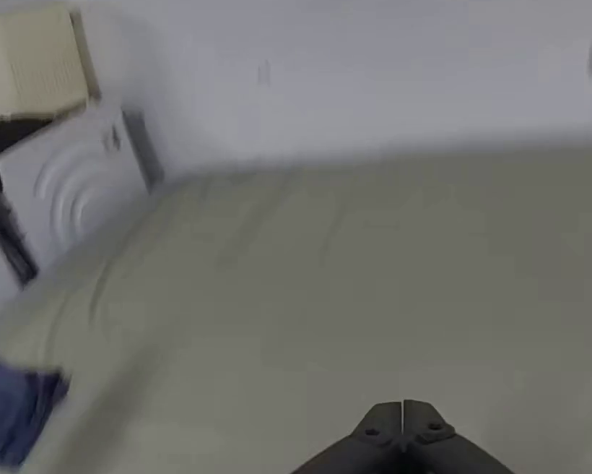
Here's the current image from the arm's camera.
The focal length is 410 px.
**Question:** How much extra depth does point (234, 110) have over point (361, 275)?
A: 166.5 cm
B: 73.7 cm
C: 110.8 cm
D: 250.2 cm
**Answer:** B: 73.7 cm

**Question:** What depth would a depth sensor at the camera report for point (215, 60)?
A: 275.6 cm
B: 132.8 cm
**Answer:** B: 132.8 cm

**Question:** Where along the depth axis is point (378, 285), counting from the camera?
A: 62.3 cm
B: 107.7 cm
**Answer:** A: 62.3 cm

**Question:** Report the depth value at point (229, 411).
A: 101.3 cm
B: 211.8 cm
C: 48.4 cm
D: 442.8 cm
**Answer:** C: 48.4 cm

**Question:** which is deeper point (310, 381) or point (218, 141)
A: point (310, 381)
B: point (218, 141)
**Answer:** B: point (218, 141)

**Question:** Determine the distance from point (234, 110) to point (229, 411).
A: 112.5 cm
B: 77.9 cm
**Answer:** A: 112.5 cm

